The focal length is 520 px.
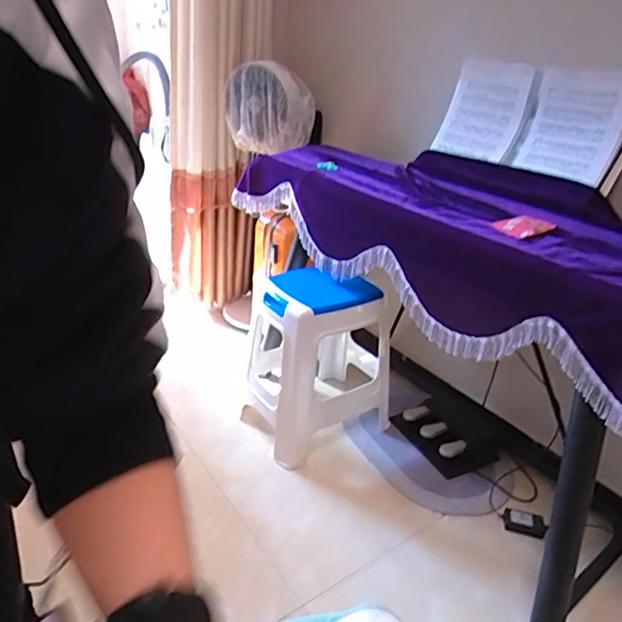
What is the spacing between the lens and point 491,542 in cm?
129.9

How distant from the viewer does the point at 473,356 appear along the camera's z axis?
112.1 centimetres

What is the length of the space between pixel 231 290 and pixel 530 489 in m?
1.448

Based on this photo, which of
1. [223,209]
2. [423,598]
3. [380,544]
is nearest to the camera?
[423,598]

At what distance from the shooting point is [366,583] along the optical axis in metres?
1.146

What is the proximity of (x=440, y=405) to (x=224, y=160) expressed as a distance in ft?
4.179

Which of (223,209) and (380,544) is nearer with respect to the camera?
(380,544)

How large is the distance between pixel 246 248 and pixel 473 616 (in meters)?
1.582

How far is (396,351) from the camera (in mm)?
1983

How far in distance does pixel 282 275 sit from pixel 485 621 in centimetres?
108.1

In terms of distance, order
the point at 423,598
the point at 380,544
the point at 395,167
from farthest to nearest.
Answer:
the point at 395,167 → the point at 380,544 → the point at 423,598

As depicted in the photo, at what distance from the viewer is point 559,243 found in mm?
1020

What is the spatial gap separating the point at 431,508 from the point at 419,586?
0.281 metres

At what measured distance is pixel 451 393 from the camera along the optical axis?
1768 millimetres

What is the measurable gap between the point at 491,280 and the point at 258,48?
4.674ft

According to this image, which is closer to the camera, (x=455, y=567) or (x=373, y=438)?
(x=455, y=567)

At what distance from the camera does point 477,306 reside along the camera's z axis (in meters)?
1.221

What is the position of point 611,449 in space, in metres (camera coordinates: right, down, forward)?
(0.746, 0.344, 1.285)

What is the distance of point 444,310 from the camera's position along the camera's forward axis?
1324mm

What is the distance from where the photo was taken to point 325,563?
3.936ft

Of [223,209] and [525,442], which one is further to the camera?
[223,209]

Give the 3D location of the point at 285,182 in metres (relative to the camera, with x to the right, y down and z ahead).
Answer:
(-0.077, -0.385, 1.547)

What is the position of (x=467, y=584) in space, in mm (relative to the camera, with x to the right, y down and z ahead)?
(354, 619, 1172)
